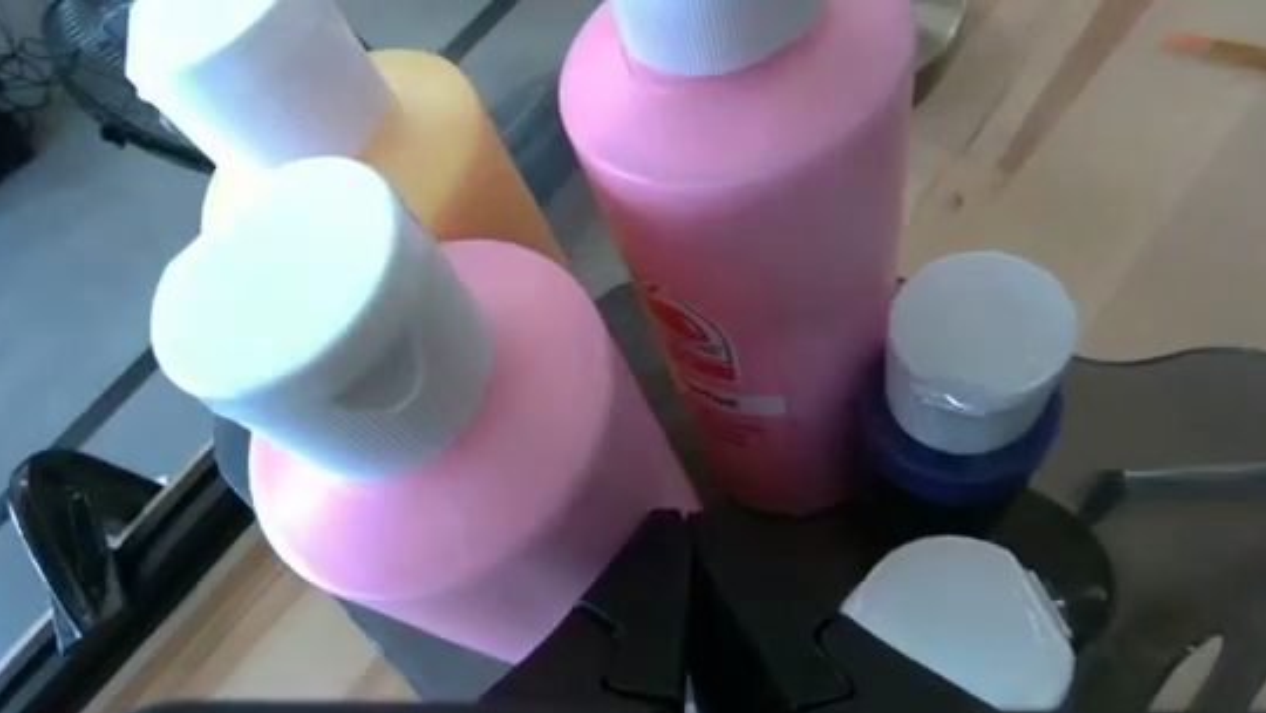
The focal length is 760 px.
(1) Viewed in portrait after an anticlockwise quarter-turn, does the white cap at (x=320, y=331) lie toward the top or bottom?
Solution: bottom
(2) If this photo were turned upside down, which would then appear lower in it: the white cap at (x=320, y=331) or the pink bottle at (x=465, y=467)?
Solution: the white cap
